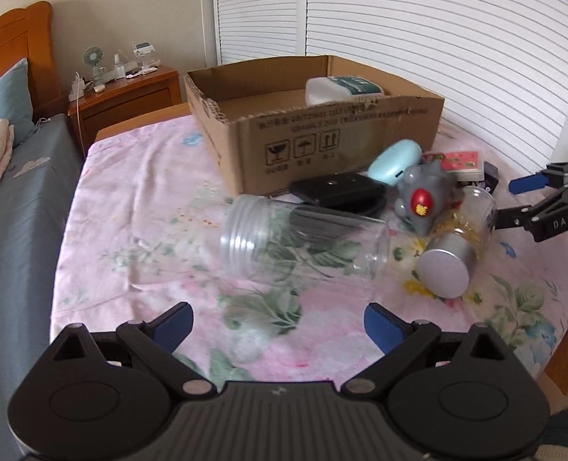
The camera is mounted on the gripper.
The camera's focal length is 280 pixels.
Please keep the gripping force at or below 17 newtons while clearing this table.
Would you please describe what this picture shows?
A black gripper with blue pads faces a table with a floral cloth, which holds an open cardboard box, clear jars, a grey toy and other small items, with a bed and a wooden nightstand behind.
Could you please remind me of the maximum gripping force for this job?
The maximum gripping force is 17 newtons.
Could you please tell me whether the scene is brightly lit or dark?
The scene is brightly and fairly evenly lit.
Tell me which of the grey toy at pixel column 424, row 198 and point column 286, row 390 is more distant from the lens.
the grey toy at pixel column 424, row 198
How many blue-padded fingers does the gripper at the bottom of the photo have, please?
Two fingers.
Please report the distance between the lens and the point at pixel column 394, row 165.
22.0 cm
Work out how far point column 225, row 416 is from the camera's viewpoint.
4.9 cm
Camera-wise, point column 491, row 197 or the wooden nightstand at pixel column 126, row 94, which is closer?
point column 491, row 197
